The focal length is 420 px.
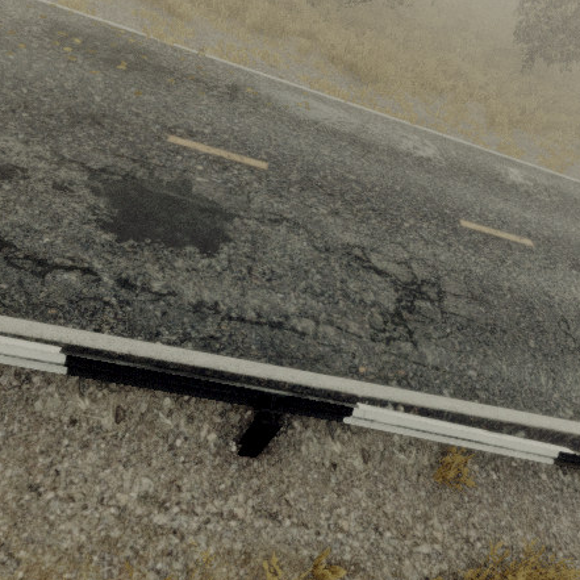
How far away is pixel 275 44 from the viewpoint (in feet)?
35.9

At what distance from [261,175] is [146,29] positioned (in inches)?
182

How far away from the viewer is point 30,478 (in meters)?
3.14

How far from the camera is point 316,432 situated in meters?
4.24

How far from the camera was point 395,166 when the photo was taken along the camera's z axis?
325 inches

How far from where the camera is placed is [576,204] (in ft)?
32.8

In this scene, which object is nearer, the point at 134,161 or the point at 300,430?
the point at 300,430

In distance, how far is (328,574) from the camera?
3.20 metres

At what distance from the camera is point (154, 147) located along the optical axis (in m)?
6.13

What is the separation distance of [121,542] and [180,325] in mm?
2087

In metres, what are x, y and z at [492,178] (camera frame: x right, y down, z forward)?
(4.24, -2.30, 9.43)

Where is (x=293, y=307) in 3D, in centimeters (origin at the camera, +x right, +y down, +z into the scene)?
(3, 23, 506)

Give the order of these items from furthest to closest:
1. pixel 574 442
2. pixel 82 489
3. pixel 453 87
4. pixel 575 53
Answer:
pixel 575 53 > pixel 453 87 > pixel 574 442 > pixel 82 489

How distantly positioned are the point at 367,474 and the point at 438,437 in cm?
81

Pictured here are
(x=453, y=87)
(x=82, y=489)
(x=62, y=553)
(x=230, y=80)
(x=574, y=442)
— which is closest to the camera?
(x=62, y=553)

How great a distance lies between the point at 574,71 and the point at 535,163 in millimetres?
11581

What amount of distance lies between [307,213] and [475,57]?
13262 mm

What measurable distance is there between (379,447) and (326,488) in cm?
79

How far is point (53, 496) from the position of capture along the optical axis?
3.11 m

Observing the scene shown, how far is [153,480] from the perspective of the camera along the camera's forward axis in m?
3.43

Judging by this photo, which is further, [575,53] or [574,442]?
[575,53]

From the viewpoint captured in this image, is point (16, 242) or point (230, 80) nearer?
point (16, 242)

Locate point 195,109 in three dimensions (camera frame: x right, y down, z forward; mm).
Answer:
(-1585, -2926, 7218)
